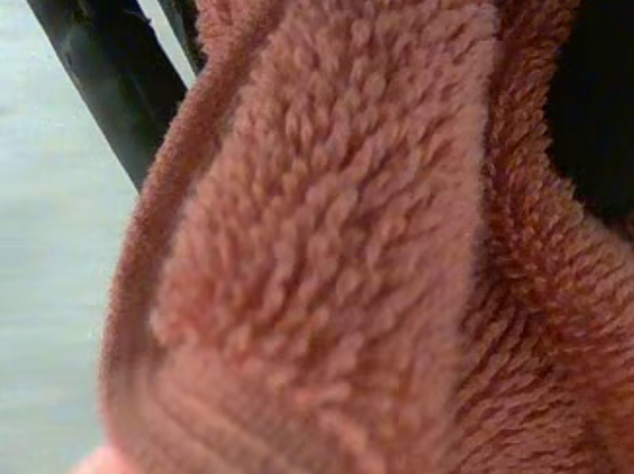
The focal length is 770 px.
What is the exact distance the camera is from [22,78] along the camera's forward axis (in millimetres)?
601

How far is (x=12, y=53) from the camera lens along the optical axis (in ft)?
1.976

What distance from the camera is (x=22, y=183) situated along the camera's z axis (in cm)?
59.0

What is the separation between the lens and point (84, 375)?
580 mm

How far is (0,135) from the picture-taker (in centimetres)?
59.2

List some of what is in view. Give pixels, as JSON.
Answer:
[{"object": "terry towel", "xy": [362, 346]}]

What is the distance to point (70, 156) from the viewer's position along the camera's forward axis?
0.601m
